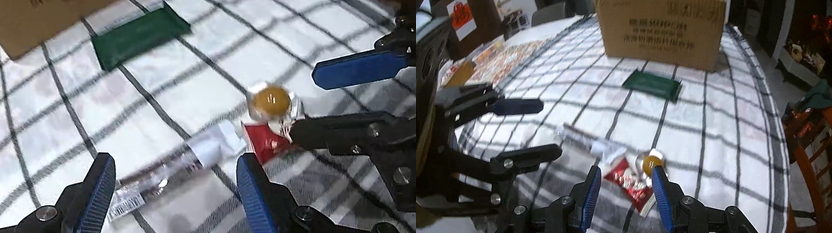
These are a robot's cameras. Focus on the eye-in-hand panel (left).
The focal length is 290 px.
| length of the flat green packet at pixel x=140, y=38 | 3.5 inches |
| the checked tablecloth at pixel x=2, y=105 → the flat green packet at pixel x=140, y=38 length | 6.1 inches |
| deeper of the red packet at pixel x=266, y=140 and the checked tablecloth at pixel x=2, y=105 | the checked tablecloth |
